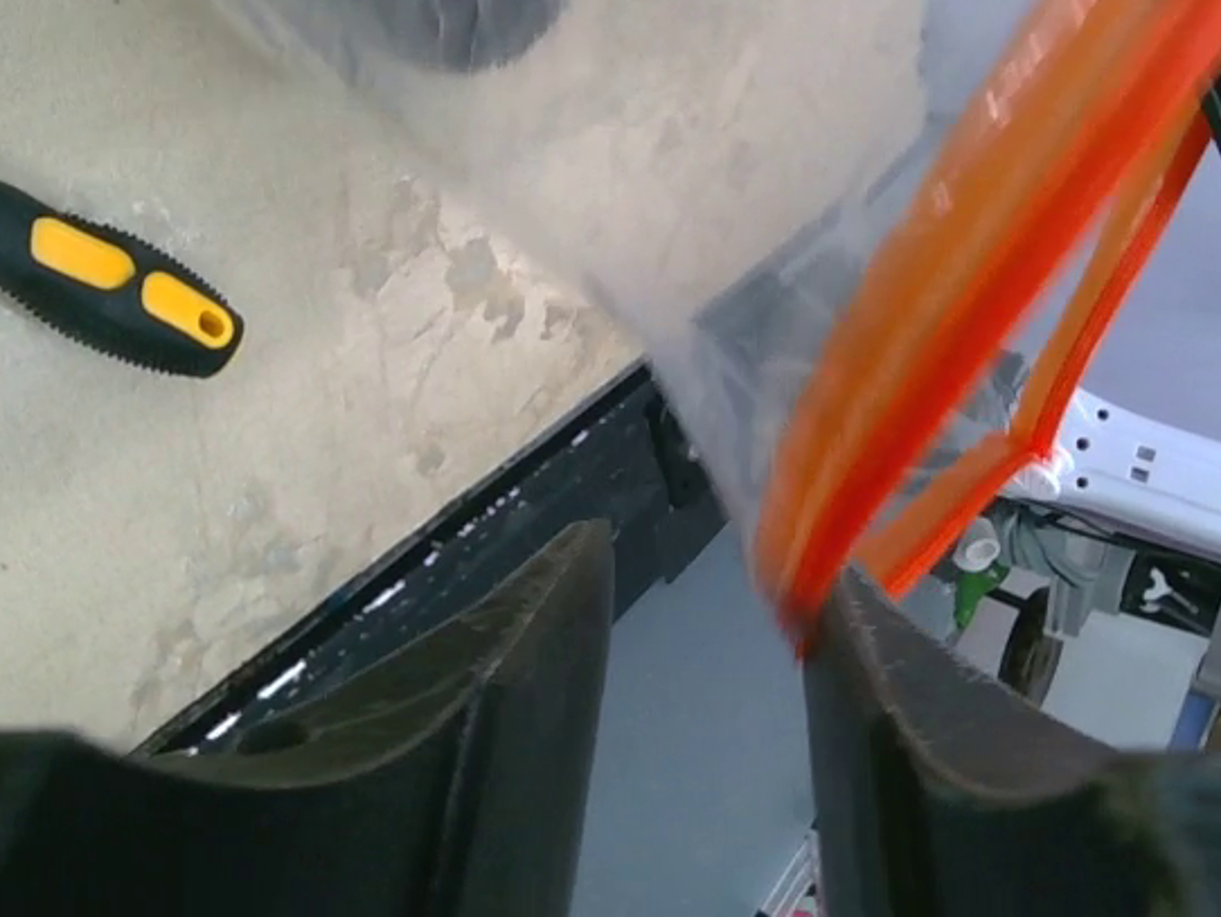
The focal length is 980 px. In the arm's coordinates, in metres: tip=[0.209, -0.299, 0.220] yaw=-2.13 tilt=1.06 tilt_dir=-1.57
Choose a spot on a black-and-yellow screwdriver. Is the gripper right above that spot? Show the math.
Black-and-yellow screwdriver: pixel (82, 273)
Going straight down, the gripper lands at: (110, 331)
Gap right in the picture ≈ -0.004 m
Gap up in the picture ≈ 0.016 m
Picture right, in the arm's axes = (cos(yaw), sin(yaw)) = (cos(-2.13), sin(-2.13)) = (-0.531, -0.848)
Picture up, in the arm's axes = (-sin(yaw), cos(yaw)) = (0.848, -0.531)
Move = gap right × picture right + gap up × picture up = -0.004 × (-0.531, -0.848) + 0.016 × (0.848, -0.531) = (0.016, -0.005) m
Goal = tip + move = (0.209, -0.299) + (0.016, -0.005) = (0.225, -0.304) m
Distance to move = √(0.016² + (-0.005)²) = 0.017 m
Lined up (within 0.02 m)? 0.017 < 0.02, so yes
